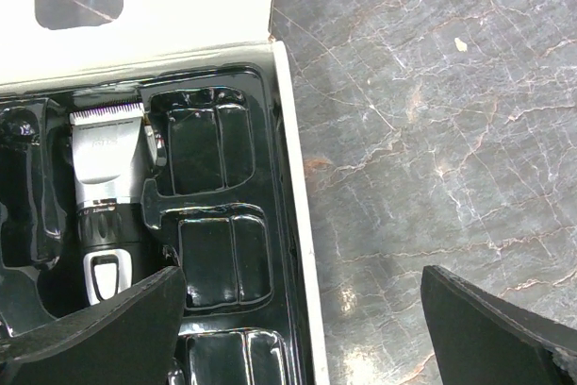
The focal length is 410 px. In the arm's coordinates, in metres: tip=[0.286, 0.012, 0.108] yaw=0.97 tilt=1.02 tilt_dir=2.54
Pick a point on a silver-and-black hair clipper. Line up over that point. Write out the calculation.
Silver-and-black hair clipper: pixel (115, 146)
Going straight down, the gripper lands at: (305, 276)
Offset right in the image ~ -0.100 m
Offset up in the image ~ 0.068 m
Image right, in the arm's axes = (cos(yaw), sin(yaw)) = (cos(0.97), sin(0.97)) = (0.565, 0.825)
Image up, in the arm's axes = (-sin(yaw), cos(yaw)) = (-0.825, 0.565)
Move = offset right * image right + offset up * image up = -0.100 * (0.565, 0.825) + 0.068 * (-0.825, 0.565) = (-0.113, -0.044) m
Target = tip + move = (0.286, 0.012) + (-0.113, -0.044) = (0.173, -0.032) m
Distance to move = sqrt((-0.113)**2 + (-0.044)**2) = 0.121 m
Lined up to begin with (within 0.02 m)? 0.121 >= 0.02, so no
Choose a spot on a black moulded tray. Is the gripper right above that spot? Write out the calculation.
Black moulded tray: pixel (218, 205)
Going straight down, the gripper lands at: (305, 276)
Offset right in the image ~ -0.044 m
Offset up in the image ~ 0.035 m
Image right, in the arm's axes = (cos(yaw), sin(yaw)) = (cos(0.97), sin(0.97)) = (0.565, 0.825)
Image up, in the arm's axes = (-sin(yaw), cos(yaw)) = (-0.825, 0.565)
Move = offset right * image right + offset up * image up = -0.044 * (0.565, 0.825) + 0.035 * (-0.825, 0.565) = (-0.054, -0.017) m
Target = tip + move = (0.286, 0.012) + (-0.054, -0.017) = (0.232, -0.005) m
Distance to move = sqrt((-0.054)**2 + (-0.017)**2) = 0.057 m
Lined up (within 0.02 m)? 0.057 >= 0.02, so no
